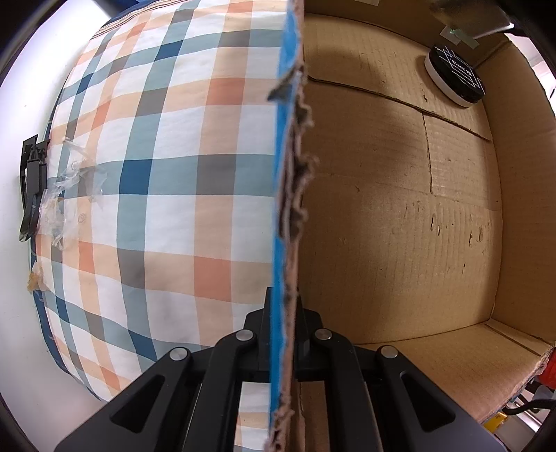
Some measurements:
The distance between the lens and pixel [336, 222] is 5.6 inches.
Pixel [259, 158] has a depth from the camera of 5.8 inches.
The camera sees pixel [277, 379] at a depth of 2.5 inches.
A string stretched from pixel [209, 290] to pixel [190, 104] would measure 6.1 inches.
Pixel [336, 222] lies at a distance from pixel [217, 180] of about 3.6 inches.
